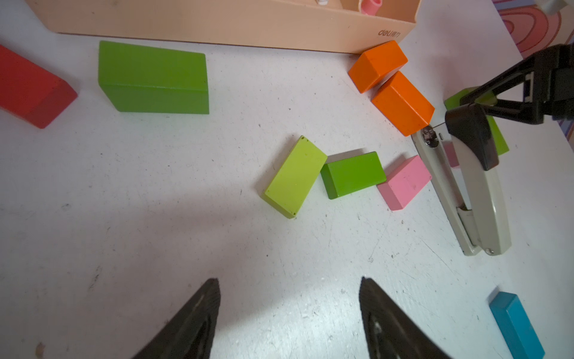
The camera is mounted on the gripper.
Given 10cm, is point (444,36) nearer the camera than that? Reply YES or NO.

NO.

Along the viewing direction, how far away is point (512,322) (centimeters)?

Approximately 20.3cm.

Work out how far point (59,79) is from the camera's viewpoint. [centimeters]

Approximately 12.1cm.

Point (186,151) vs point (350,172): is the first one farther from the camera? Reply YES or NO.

NO.

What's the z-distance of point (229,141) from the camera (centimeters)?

Approximately 16.3cm.

